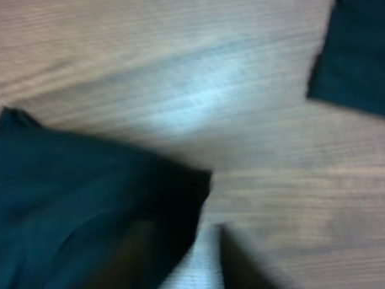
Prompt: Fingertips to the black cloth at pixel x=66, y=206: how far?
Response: about 19.1 cm

